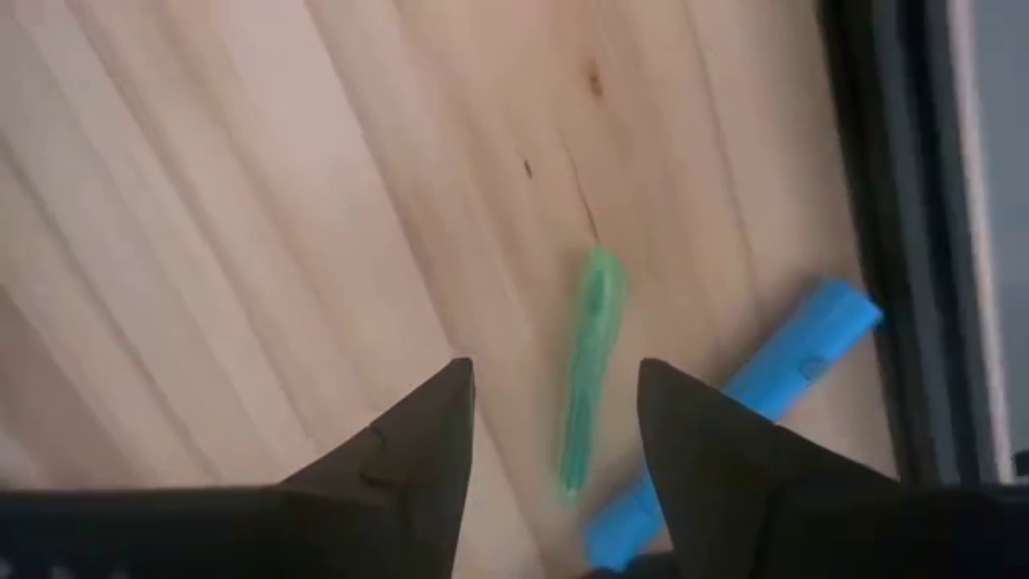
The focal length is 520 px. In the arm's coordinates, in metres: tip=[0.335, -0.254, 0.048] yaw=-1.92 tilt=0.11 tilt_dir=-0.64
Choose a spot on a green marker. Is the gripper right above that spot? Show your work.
Green marker: at (587, 362)
Where the gripper would land: (537, 306)
Offset right in the picture ≈ 0.016 m
Offset up in the picture ≈ -0.019 m
Picture right, in the arm's axes = (cos(yaw), sin(yaw)) = (cos(-1.92), sin(-1.92)) = (-0.342, -0.940)
Picture up, in the arm's axes = (-sin(yaw), cos(yaw)) = (0.940, -0.342)
Move = offset right × picture right + offset up × picture up = 0.016 × (-0.342, -0.940) + (-0.019) × (0.940, -0.342) = (-0.023, -0.009) m
Goal = tip + move = (0.335, -0.254) + (-0.023, -0.009) = (0.312, -0.263) m
Length of the move = √((-0.023)² + (-0.009)²) = 0.025 m
Lined up (within 0.02 m)? 0.025 ≥ 0.02, so no
